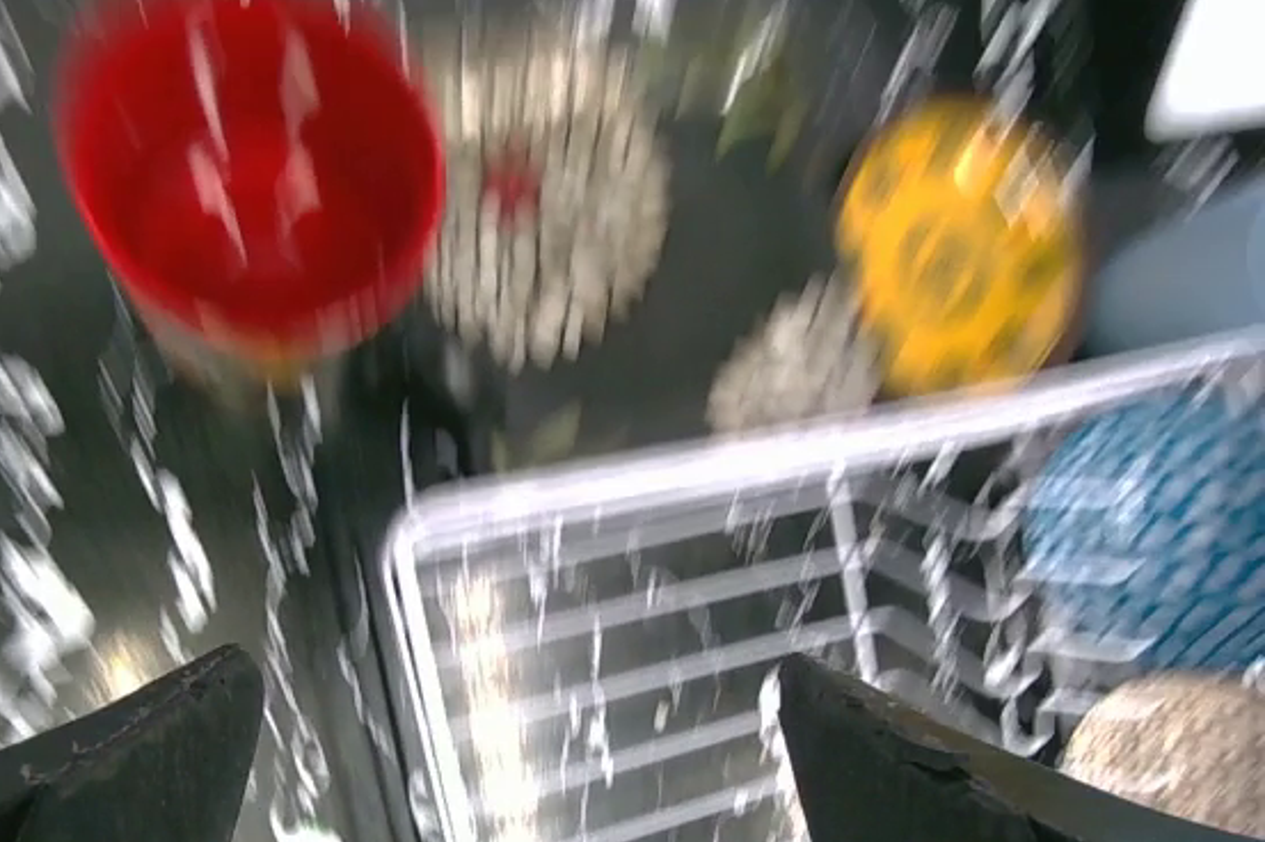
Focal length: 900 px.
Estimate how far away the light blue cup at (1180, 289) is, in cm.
42.3
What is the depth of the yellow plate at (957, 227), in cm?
44.5
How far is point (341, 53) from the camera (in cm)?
26.4
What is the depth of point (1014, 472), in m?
0.454
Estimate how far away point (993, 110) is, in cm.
45.1
